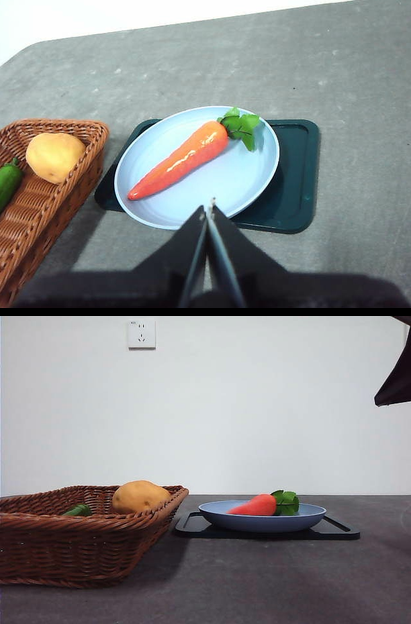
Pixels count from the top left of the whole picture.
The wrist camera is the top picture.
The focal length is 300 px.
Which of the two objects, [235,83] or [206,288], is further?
[235,83]

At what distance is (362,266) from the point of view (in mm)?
261

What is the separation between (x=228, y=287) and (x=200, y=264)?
0.02 metres

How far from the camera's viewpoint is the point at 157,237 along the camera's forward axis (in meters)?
0.33

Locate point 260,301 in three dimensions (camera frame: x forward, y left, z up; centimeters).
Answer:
(5.3, -1.0, -2.6)

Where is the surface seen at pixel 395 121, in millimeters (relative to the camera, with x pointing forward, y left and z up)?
(362, -227, 39)

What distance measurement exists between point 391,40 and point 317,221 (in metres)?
0.35

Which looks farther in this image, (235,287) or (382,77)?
(382,77)

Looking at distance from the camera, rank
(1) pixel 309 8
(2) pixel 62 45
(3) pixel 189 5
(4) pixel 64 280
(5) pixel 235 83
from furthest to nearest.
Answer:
(2) pixel 62 45, (3) pixel 189 5, (1) pixel 309 8, (5) pixel 235 83, (4) pixel 64 280

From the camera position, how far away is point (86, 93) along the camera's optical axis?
1.996 feet

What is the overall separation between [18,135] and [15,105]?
0.783 feet

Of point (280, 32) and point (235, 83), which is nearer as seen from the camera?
point (235, 83)

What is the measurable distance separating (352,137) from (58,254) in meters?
0.37

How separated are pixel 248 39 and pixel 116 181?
40.2 cm

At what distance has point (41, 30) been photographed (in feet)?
2.87

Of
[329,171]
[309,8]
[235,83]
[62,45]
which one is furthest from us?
[62,45]

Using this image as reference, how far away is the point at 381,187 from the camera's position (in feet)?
1.01

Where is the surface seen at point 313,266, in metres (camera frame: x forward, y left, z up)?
(0.272, -0.097, -0.101)

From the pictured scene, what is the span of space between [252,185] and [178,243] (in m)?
0.25

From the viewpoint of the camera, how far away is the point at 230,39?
62.0 cm

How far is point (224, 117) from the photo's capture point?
36.8 cm

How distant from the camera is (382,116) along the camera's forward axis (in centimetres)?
37.4

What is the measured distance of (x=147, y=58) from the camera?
25.64 inches
